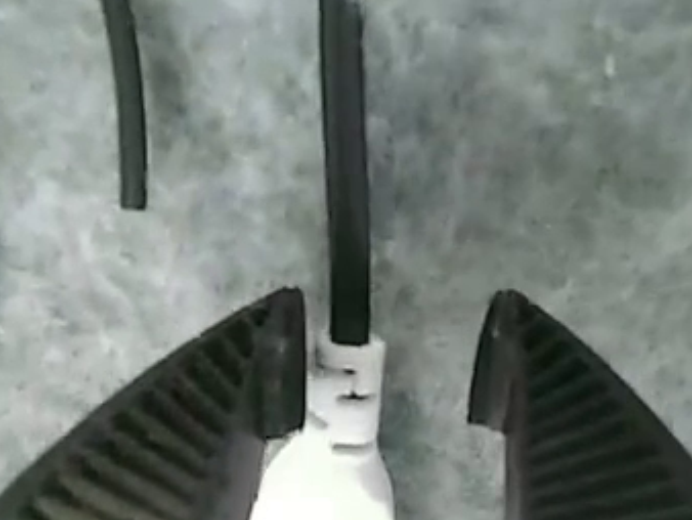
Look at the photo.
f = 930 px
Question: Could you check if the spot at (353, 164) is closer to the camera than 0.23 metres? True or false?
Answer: True.

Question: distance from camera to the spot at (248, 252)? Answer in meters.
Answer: About 0.132 metres.

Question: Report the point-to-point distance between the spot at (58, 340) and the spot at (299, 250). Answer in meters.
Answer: About 0.038 metres.

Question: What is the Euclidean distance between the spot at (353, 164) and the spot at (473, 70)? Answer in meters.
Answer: About 0.020 metres.

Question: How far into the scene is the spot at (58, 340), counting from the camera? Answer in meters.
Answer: About 0.138 metres.

